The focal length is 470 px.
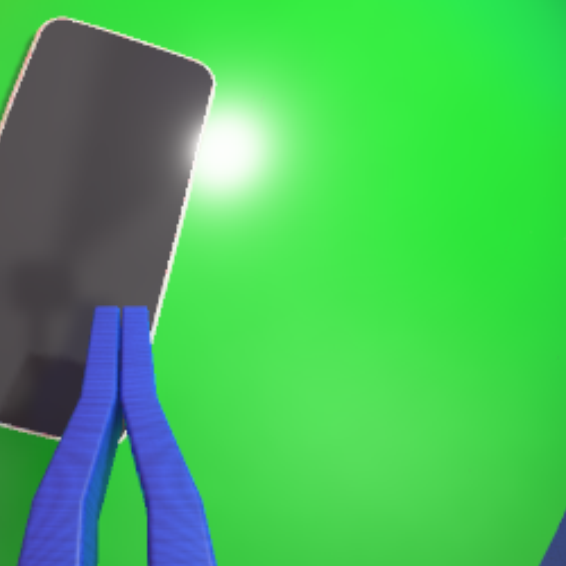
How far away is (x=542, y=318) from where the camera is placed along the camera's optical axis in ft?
0.985

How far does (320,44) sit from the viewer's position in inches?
8.50

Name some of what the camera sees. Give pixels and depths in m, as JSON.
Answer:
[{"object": "phone", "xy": [69, 220], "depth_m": 0.152}]

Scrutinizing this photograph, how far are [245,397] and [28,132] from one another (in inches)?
5.32

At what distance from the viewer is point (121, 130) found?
161 millimetres

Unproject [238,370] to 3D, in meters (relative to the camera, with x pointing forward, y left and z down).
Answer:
(0.192, 0.017, 0.036)

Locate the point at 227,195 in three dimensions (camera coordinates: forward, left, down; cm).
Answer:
(19.0, 2.2, -3.6)

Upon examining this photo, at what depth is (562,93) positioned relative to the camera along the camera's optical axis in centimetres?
33.8

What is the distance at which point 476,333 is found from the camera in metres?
0.263

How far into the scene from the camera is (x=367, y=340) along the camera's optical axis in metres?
0.224

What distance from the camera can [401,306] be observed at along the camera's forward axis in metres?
0.234

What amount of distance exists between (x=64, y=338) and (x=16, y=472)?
58 mm

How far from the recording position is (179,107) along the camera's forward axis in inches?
6.79
